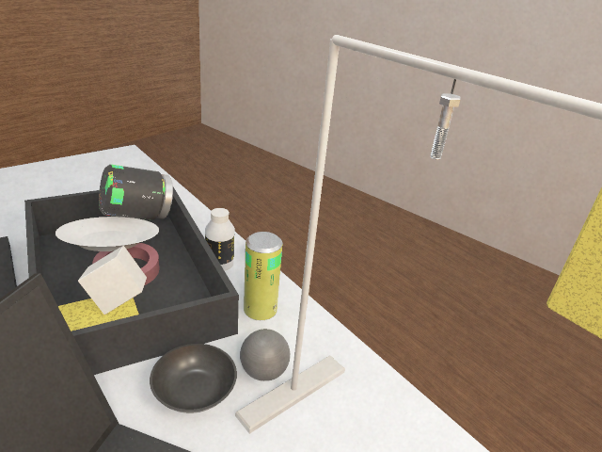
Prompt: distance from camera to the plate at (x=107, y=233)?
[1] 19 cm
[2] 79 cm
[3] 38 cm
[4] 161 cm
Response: [2] 79 cm

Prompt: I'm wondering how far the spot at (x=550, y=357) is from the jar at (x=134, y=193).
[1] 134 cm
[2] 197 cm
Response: [2] 197 cm

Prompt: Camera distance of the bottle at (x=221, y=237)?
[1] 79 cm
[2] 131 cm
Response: [1] 79 cm

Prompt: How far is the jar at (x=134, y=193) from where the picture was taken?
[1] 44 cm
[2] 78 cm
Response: [2] 78 cm

